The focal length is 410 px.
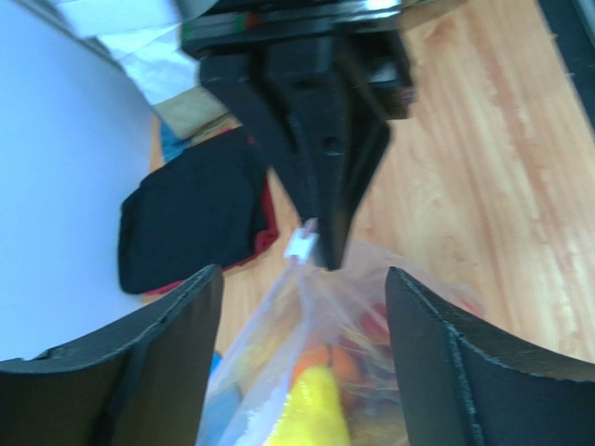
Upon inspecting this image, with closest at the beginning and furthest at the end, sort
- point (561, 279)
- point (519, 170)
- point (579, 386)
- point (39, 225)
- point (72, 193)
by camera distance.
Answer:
point (579, 386) < point (561, 279) < point (519, 170) < point (39, 225) < point (72, 193)

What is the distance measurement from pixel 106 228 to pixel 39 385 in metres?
0.731

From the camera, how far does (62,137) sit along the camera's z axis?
69.1 cm

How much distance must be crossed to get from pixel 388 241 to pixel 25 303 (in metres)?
0.502

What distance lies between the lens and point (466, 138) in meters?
0.492

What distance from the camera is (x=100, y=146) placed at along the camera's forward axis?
0.751m

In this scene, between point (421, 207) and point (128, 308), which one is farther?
point (128, 308)

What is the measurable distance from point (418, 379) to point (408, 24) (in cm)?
59.7

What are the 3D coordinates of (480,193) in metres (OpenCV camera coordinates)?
(0.209, -0.034, 0.465)

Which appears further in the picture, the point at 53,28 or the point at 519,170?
the point at 53,28

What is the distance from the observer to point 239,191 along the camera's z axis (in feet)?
2.030

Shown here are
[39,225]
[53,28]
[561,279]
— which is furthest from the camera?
[53,28]

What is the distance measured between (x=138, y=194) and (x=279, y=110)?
2.126ft

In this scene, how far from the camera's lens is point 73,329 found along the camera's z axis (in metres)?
0.618

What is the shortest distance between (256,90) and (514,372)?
119mm

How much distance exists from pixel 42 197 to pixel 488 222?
0.632 m

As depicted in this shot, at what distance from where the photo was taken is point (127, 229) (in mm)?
725

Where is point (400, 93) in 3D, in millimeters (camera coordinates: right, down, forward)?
(46, -57, 181)

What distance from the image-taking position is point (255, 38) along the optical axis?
5.38 inches

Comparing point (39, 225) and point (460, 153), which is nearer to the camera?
point (460, 153)

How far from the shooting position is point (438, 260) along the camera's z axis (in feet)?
1.538

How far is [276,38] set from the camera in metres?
0.134

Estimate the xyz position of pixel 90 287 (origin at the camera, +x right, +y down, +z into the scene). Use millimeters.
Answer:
(-330, 104, 660)
